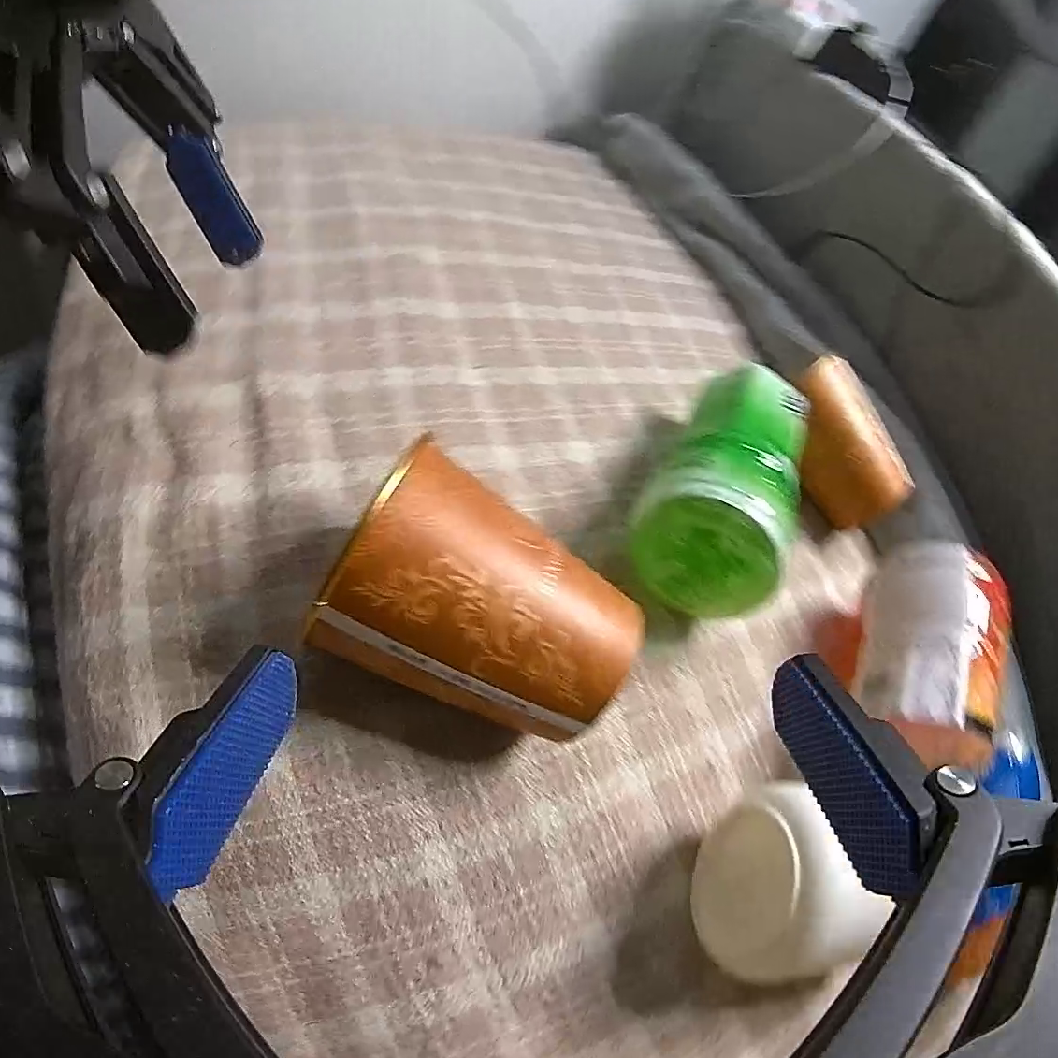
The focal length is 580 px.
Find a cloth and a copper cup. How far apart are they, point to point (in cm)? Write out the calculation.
Cloth: at (444, 911), depth ~ 14.2 cm
Copper cup: at (444, 594), depth ~ 14.1 cm
Difference in the image plane ~ 10.4 cm
Depth difference = 14.2 - 14.1 = 0.1 cm
Total distance = sqrt(difference in the image plane**2 + depth difference**2) = sqrt(10.4**2 + 0.1**2) = 10.4 cm
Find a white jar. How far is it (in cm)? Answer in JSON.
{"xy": [783, 906], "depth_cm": 12.1}
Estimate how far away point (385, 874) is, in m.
0.144
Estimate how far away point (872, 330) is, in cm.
34.7
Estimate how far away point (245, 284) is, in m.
0.255
